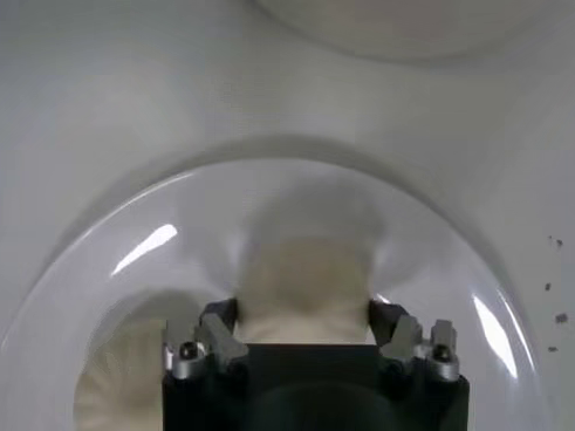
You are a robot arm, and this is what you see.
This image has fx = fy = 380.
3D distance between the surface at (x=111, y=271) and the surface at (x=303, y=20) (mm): 207
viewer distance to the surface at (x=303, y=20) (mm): 265
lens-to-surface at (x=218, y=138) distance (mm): 254
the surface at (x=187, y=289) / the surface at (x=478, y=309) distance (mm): 181
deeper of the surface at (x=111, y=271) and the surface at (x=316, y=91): surface at (x=316, y=91)
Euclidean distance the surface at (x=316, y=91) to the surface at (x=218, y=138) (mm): 74
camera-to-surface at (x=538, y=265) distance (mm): 258
